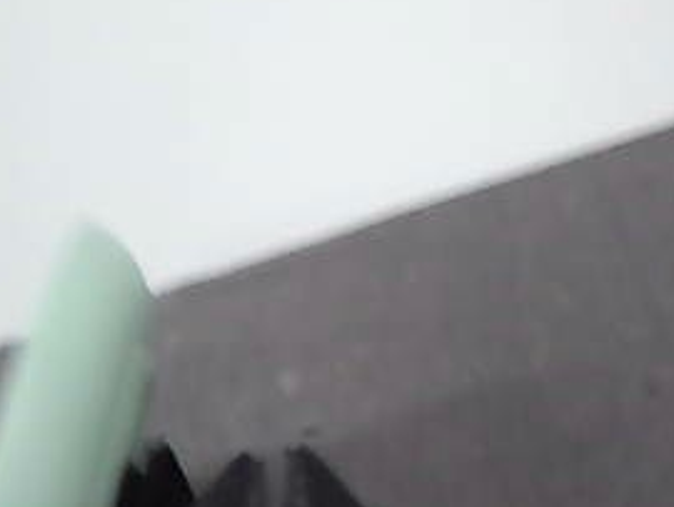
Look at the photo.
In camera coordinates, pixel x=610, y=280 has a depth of 0.576 m.
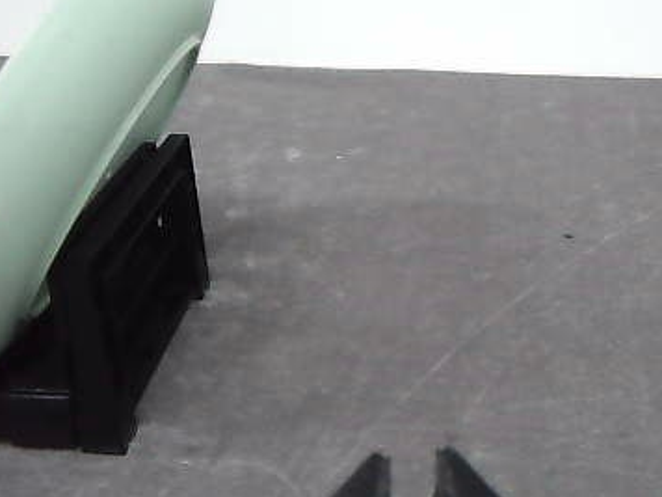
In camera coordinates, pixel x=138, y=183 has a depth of 0.320 m.
